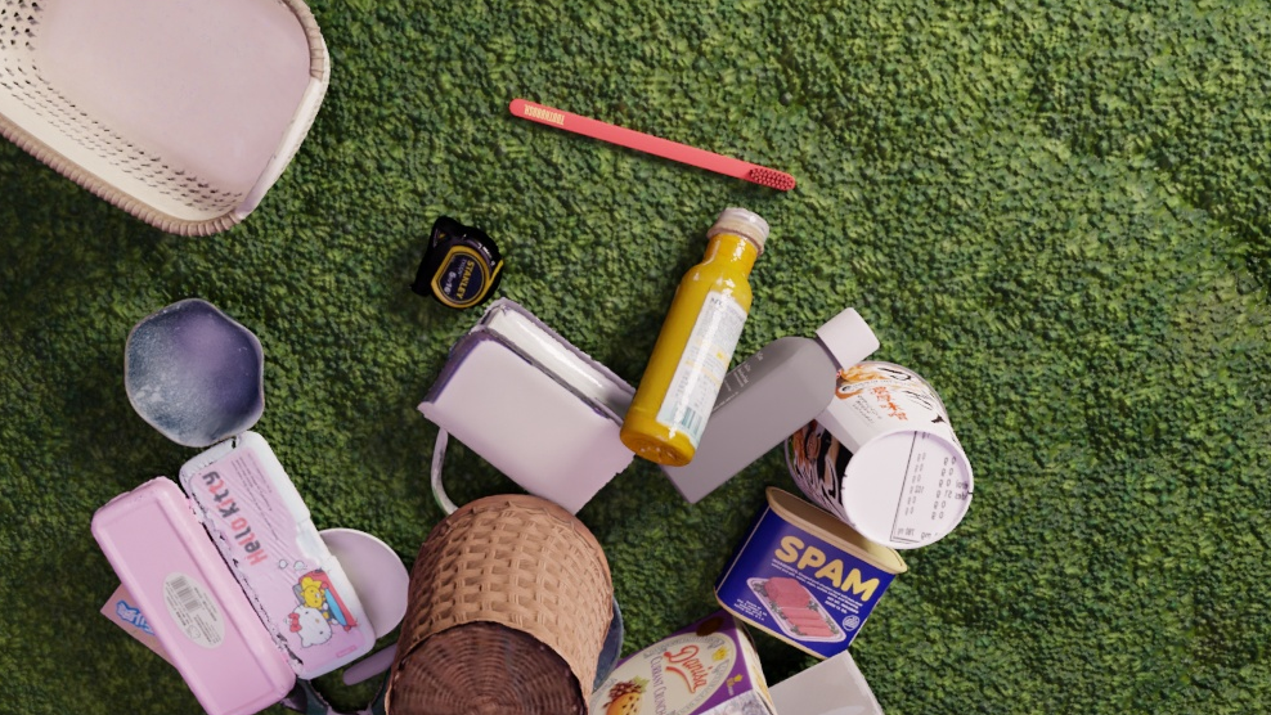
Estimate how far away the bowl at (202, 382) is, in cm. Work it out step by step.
Edge pixels: (193, 298), (193, 447)
True size ≈ 11.3 cm
Size in the image = 447 - 298 = 149 px
Focal length ≈ 1180 px
Distance from the camera = focal length × true size / size in the image = 1180 × 11.3 / 149 = 89.5 cm
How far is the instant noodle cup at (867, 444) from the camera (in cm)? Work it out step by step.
Edge pixels: (827, 406), (965, 515)
True size ≈ 12.6 cm
Size in the image = √((965 - 827)² + (515 - 406)²) = 176 px
Distance from the camera = focal length × true size / size in the image = 1180 × 12.6 / 176 = 84.5 cm
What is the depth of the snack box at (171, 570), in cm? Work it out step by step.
Edge pixels: (139, 485), (260, 689)
True size ≈ 19.0 cm
Size in the image = √((260 - 139)² + (689 - 485)²) = 237 px
Distance from the camera = focal length × true size / size in the image = 1180 × 19.0 / 237 = 94.6 cm
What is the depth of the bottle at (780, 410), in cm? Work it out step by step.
Edge pixels: (664, 472), (868, 325)
True size ≈ 18.2 cm
Size in the image = √((868 - 664)² + (472 - 325)²) = 251 px
Distance from the camera = focal length × true size / size in the image = 1180 × 18.2 / 251 = 85.6 cm
